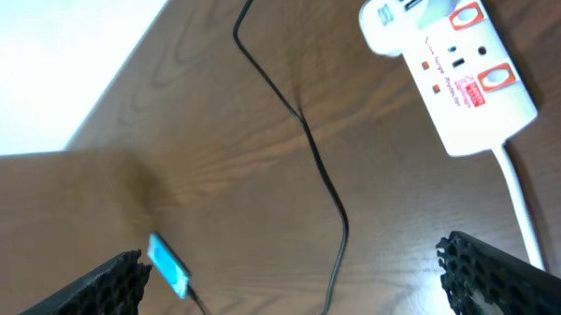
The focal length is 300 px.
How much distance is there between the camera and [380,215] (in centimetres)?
32.2

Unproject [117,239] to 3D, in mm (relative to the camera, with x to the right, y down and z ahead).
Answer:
(-442, 223, 819)

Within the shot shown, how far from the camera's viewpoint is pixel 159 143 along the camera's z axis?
610 millimetres

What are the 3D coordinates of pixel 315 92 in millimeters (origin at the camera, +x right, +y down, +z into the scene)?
(41, -77, 356)

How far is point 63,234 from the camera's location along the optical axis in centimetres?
103.2

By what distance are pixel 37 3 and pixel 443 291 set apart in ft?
2.143

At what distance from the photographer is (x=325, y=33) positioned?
0.339 meters

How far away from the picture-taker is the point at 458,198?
271 mm

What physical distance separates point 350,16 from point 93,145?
822 mm

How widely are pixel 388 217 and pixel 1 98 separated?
86.2 cm

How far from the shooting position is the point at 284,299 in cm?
43.0

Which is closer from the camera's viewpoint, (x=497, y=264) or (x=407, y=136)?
(x=497, y=264)

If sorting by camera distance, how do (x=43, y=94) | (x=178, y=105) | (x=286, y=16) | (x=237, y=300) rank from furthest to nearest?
(x=43, y=94) → (x=178, y=105) → (x=237, y=300) → (x=286, y=16)

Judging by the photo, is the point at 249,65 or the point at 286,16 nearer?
the point at 286,16

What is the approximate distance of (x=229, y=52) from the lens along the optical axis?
44.6 cm

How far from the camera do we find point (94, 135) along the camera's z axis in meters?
0.845

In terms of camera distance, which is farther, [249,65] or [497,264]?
[249,65]

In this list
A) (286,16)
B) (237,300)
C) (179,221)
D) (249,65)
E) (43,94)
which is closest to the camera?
(286,16)

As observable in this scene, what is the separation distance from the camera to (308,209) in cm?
38.3

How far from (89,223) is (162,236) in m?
0.474

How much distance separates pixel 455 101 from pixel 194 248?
19.48 inches

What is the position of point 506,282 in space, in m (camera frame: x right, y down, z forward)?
(0.049, 0.027, 0.066)

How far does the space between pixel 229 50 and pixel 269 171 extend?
0.618 ft
